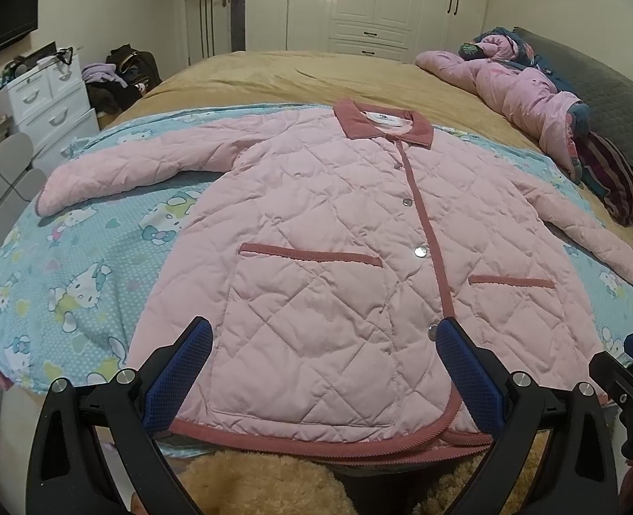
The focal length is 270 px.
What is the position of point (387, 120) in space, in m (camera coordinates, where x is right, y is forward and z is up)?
(0.163, 0.557, 0.313)

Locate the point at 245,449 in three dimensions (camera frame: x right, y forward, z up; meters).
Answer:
(-0.056, 0.168, -0.149)

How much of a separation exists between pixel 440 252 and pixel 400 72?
1355 mm

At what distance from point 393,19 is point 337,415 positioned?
2936 millimetres

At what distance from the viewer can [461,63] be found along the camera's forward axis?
3.594 feet

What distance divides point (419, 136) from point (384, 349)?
1.496 ft

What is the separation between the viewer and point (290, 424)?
17.9 centimetres

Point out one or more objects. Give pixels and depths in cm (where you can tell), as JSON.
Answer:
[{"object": "sheet", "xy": [57, 283]}, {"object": "jacket", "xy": [336, 247], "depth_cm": 28.3}]

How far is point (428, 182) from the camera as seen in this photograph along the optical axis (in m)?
0.405

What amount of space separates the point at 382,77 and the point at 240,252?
3.791ft

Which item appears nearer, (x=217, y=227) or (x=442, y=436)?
(x=442, y=436)

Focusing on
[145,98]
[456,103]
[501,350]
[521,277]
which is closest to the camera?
[501,350]

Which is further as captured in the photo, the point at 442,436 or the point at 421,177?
the point at 421,177

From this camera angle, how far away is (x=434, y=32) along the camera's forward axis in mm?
1824

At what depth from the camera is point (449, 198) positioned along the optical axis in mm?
377

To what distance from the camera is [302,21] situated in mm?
1819

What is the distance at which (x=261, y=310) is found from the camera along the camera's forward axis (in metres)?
0.230

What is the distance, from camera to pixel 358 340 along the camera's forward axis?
0.220 metres
